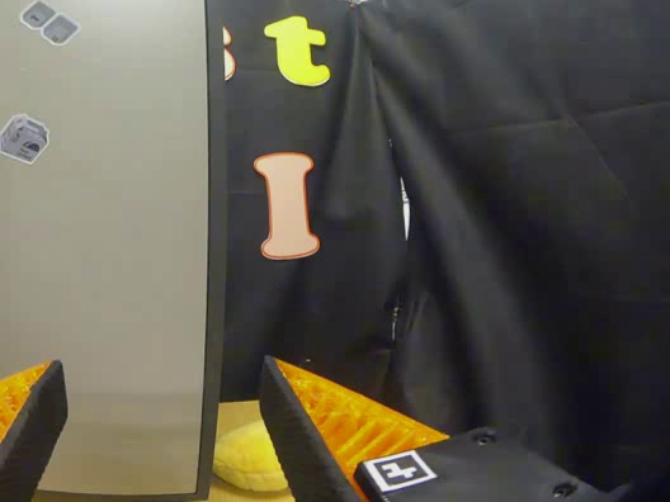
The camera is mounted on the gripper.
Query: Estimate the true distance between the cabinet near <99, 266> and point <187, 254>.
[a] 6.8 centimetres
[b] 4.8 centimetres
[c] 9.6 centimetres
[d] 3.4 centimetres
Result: [a]
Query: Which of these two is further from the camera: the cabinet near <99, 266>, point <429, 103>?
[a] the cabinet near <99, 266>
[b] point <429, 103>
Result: [b]
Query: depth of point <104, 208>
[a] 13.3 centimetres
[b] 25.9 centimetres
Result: [b]
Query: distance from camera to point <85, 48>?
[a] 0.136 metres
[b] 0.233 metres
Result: [b]
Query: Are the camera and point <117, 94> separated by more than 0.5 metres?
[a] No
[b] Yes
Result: [a]
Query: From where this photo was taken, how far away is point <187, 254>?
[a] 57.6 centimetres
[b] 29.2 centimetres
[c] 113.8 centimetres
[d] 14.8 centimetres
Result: [b]
